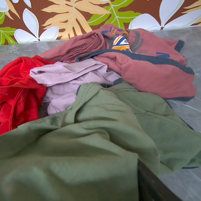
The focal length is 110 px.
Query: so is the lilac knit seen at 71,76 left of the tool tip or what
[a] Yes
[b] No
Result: a
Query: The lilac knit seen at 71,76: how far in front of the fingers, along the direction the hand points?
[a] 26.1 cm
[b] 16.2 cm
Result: b
